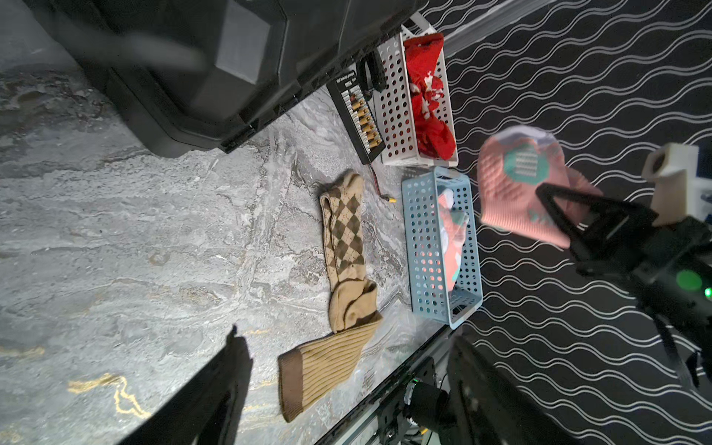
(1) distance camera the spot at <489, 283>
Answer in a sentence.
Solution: The depth is 65.2 cm.
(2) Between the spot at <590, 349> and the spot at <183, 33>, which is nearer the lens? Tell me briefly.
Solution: The spot at <183, 33>, I think.
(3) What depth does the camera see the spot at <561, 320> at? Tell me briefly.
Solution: Approximately 55.0 cm.
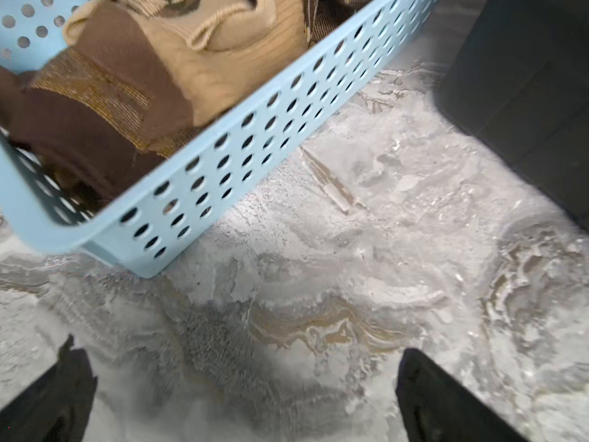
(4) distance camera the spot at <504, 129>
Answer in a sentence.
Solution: The depth is 20.3 cm.
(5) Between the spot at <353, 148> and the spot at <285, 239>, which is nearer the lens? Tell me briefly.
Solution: The spot at <285, 239>, I think.
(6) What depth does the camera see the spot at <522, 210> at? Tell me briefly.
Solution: Approximately 21.0 cm.
